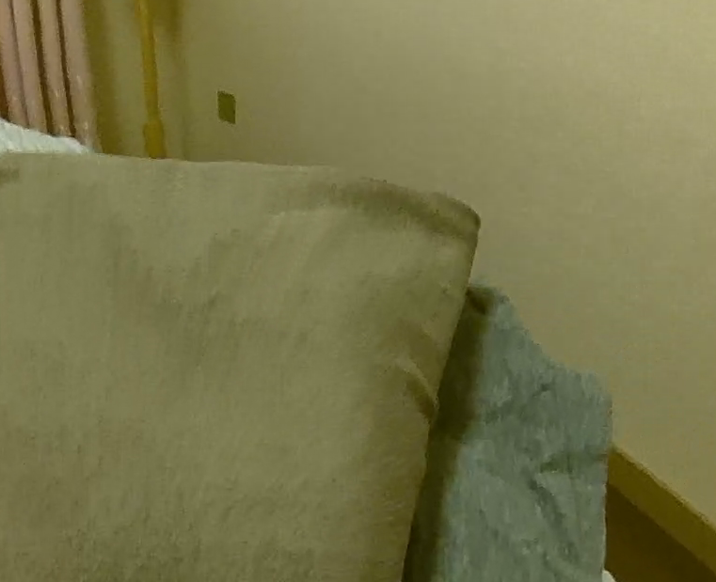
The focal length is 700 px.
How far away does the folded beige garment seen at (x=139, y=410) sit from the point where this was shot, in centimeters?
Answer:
15.4 centimeters
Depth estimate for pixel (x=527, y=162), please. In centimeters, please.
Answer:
121.5 centimeters
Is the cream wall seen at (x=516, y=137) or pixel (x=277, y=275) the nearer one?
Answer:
Pixel (x=277, y=275)
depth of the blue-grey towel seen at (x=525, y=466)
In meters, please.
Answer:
0.194 meters
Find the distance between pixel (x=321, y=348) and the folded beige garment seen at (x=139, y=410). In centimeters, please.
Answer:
4.5 centimeters
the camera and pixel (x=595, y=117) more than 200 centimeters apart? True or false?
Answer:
False
